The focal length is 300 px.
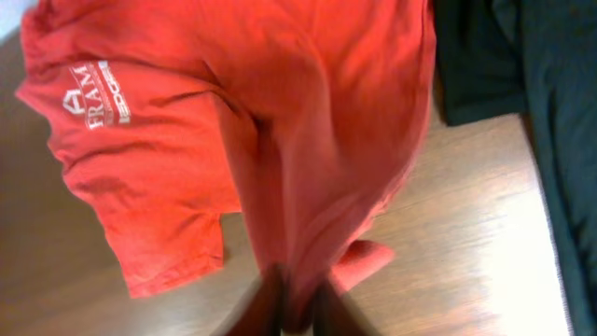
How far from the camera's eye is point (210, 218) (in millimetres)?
453

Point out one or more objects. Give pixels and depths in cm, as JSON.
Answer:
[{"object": "black garment", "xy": [532, 84], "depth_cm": 32.1}]

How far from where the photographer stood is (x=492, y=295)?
378 mm

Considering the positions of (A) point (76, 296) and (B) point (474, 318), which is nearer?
(B) point (474, 318)

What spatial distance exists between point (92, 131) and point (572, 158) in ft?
2.036

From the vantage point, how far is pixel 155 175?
1.474 feet

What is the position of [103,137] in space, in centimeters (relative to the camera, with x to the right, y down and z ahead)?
(-29.0, -4.4, 45.2)

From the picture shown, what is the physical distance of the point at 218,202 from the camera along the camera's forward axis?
0.442m

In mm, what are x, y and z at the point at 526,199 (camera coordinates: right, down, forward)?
(274, 38, 356)

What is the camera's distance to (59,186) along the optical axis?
0.522 m

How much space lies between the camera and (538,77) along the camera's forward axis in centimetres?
31.8

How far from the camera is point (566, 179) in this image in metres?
0.331

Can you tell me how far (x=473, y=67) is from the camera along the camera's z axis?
1.123 ft

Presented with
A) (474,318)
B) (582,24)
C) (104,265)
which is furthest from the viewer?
(104,265)

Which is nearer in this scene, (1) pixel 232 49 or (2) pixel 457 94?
(2) pixel 457 94

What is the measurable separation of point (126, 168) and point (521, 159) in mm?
531

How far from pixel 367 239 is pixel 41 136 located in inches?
22.31

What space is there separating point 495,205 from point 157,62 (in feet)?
1.572
